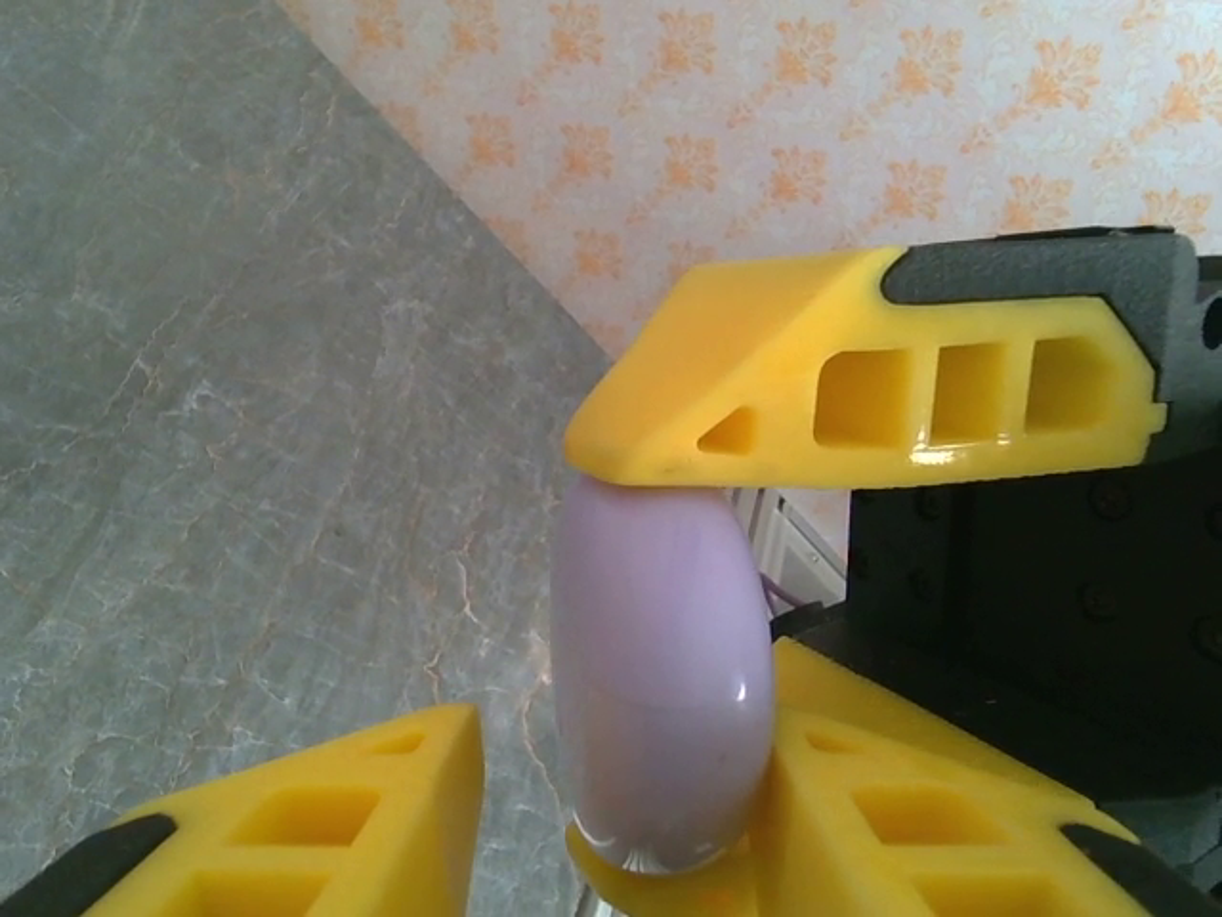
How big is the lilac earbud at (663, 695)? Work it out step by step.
Physical size: about 4.1 cm
Endpoints: (663, 490), (663, 872)
Size in the image = 872 - 490 = 382 px
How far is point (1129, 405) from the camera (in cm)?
8.3
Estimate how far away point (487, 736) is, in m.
0.416
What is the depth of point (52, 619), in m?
0.304
